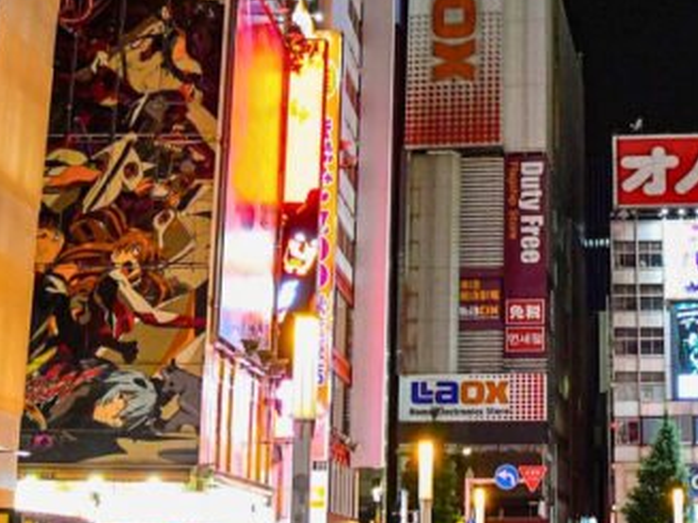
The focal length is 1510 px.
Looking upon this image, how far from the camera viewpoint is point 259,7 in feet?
136

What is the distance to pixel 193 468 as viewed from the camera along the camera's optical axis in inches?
1418

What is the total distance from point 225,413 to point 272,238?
21.1ft

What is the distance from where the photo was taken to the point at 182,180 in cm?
3747

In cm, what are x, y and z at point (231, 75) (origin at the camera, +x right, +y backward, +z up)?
(-292, -3841, 470)

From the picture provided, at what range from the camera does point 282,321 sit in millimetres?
44526

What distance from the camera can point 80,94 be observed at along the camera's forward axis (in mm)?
38605

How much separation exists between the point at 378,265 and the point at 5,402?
117 ft

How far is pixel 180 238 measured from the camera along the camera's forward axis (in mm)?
37243

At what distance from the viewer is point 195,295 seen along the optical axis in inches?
1449

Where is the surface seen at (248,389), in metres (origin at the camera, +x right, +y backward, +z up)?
(-2.62, -41.64, -3.39)

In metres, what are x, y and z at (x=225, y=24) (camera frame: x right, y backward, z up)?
(-3.07, -38.10, 5.95)

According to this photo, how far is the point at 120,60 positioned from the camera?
38568mm

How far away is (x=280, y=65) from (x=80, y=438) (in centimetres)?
1301

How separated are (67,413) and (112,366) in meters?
1.44

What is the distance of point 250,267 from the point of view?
40.6m

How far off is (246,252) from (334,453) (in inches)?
739
